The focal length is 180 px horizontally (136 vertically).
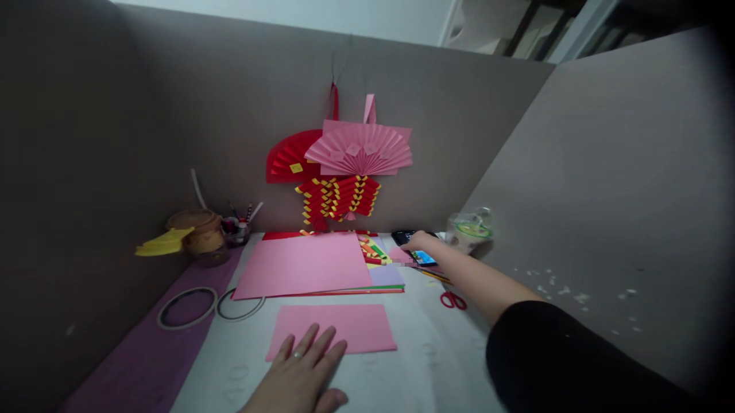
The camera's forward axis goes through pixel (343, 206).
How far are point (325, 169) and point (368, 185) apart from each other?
0.126 m

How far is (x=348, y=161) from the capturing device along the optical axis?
41.5cm

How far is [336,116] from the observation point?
0.365m

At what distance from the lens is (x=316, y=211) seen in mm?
503

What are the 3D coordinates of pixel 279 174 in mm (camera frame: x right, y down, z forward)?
(-144, -95, 404)

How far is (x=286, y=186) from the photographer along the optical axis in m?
0.523

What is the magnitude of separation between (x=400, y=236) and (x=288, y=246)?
360mm

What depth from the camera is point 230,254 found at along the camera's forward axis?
0.489 metres

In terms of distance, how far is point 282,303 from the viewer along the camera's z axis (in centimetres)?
36.6

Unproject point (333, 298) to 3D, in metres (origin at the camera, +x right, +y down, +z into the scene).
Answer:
(-0.022, 0.262, 0.385)

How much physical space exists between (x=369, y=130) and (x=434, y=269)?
495 mm

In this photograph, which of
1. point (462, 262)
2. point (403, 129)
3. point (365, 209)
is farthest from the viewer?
point (365, 209)

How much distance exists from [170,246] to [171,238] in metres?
0.023

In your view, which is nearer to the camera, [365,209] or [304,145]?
[304,145]

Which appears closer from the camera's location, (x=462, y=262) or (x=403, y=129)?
(x=462, y=262)

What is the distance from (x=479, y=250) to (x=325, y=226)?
46.3 cm

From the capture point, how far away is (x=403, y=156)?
0.451 m

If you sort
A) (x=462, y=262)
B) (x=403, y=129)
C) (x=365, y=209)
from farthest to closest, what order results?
(x=365, y=209), (x=403, y=129), (x=462, y=262)

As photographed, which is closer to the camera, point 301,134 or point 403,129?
point 301,134

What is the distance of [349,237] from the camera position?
54.3 cm

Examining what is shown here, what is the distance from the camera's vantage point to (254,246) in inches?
20.35

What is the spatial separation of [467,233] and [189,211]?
67.9 cm

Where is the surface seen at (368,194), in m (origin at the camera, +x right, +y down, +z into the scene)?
(0.065, -0.045, 0.488)
